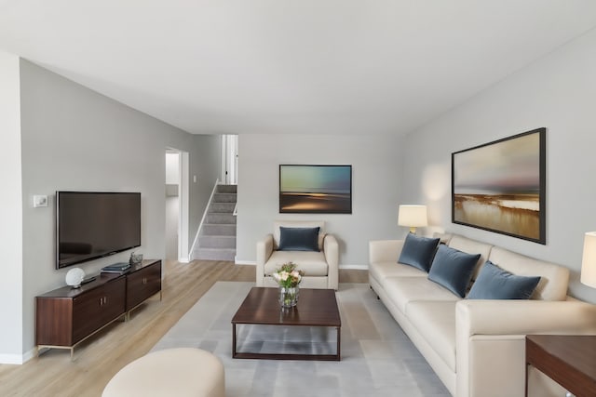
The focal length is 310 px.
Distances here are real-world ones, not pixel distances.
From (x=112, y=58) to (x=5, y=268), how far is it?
6.13ft

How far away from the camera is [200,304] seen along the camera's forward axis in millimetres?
3750

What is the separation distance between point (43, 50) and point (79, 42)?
391 mm

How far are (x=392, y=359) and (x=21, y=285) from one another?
3023mm

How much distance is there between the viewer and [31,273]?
8.31ft

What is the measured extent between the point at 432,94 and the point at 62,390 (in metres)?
4.07

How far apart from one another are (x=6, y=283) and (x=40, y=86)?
164 cm

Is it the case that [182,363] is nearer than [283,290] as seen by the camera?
Yes

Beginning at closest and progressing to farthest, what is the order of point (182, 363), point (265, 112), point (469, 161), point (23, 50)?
point (182, 363)
point (23, 50)
point (469, 161)
point (265, 112)

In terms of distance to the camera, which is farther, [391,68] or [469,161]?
[469,161]

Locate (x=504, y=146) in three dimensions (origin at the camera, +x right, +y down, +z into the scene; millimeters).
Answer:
(1885, -477, 2844)

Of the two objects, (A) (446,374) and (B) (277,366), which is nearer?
(A) (446,374)

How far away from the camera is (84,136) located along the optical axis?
3.13 meters

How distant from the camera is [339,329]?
251 centimetres

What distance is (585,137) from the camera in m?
2.05

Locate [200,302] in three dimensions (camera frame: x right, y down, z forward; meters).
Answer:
(-1.19, 1.28, 3.81)

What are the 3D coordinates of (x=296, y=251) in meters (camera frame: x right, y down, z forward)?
(-0.02, 0.81, 4.75)

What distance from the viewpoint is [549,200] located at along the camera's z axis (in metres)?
2.34

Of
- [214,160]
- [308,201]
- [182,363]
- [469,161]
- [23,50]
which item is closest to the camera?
[182,363]

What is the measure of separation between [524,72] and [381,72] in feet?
3.82

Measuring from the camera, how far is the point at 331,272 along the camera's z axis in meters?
4.22

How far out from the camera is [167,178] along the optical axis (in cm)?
734

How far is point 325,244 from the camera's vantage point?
14.9 ft
